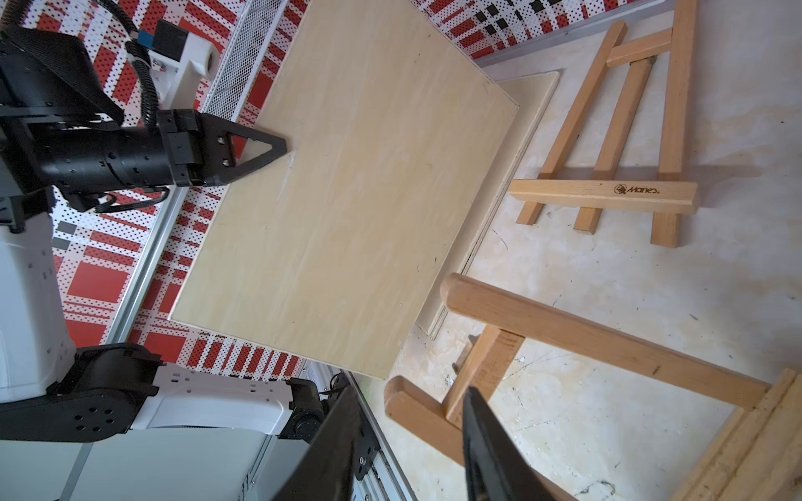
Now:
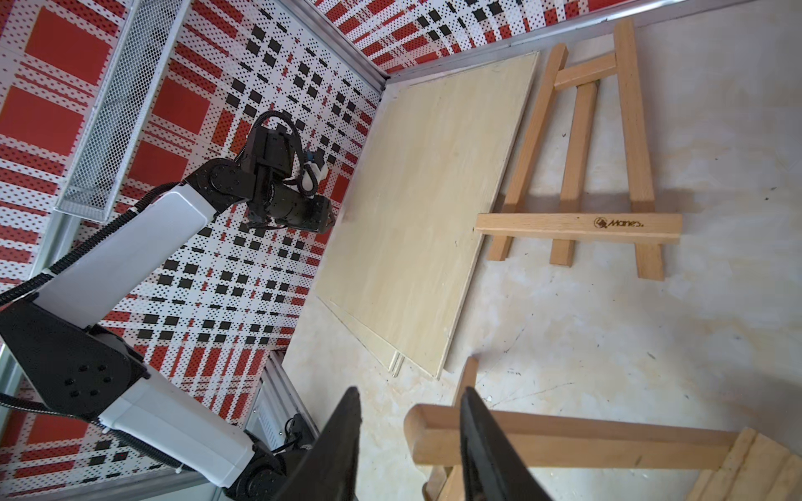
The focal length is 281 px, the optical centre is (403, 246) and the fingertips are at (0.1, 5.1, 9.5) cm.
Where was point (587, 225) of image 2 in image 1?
[608, 191]
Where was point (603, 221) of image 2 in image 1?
[623, 187]
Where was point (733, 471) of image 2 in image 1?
[768, 411]
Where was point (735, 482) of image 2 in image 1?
[769, 421]
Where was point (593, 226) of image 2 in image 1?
[613, 191]
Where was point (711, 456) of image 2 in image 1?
[742, 390]
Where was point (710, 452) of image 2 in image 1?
[742, 386]
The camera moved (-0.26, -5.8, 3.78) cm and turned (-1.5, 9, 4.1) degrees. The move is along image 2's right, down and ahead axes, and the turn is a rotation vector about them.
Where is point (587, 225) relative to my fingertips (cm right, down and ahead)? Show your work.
Same point in image 1: (608, 191)
Lens distortion: small
Without the rotation = (608, 191) rotated by (1.5, -9, -4.1) degrees = (544, 177)
Disparity in y = 177 - 225 = -48 px
Pixels from centre = 177 - 246 = -69 px
Depth = (focal length * move down - pixels from centre * move ahead) / disparity = (281 * (-5.8) - (-69) * 3.78) / (-48) = (-1629.8 - (-260.82)) / (-48) = -1368.98 / (-48) = 28.5 cm
Right of the camera = (x - centre x) * depth / focal length = (587 - 403) * 28.5 / 281 = 18.7 cm
Down from the camera = (y - centre y) * depth / focal length = (225 - 246) * 28.5 / 281 = -2.1 cm
Offset = (right, down, depth) - fingertips = (18.7, -2.1, 28.5) - (0.1, 5.1, 9.5) = (18.6, -7.2, 19.0) cm
Would closing now pinch that exact spot? no
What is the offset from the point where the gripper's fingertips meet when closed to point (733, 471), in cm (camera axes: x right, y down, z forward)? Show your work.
Same point in image 1: (768, 411)
Lens distortion: small
Without the rotation = (768, 411) rotated by (1.5, -9, -4.1) degrees = (674, 355)
Disparity in y = 355 - 471 = -116 px
Pixels from centre = 355 - 246 = 109 px
Depth = (focal length * move down - pixels from centre * move ahead) / disparity = (281 * (-5.8) - 109 * 3.78) / (-116) = (-1629.8 - 412.02) / (-116) = -2041.82 / (-116) = 17.6 cm
Right of the camera ≈ 20.7 cm
Down from the camera ≈ 13.3 cm
Offset = (right, down, depth) - fingertips = (20.7, 13.3, 17.6) - (0.1, 5.1, 9.5) = (20.6, 8.2, 8.1) cm
Would closing now pinch that exact spot? no
